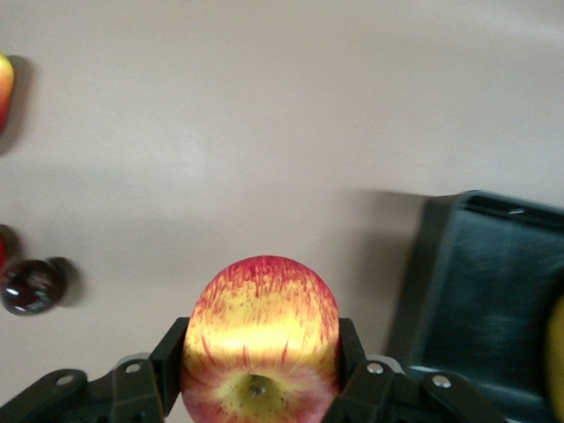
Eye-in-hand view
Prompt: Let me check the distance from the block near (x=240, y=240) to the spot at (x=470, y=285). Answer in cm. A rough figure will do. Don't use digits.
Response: Not in this picture.

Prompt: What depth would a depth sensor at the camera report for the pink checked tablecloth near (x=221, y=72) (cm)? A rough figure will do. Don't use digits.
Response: Not found.

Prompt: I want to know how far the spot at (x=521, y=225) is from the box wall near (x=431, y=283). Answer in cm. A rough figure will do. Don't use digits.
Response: Fifteen centimetres.

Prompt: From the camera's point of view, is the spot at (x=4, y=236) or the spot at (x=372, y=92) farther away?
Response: The spot at (x=4, y=236).

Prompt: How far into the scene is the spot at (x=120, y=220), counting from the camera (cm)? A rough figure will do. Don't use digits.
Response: Thirty-eight centimetres.

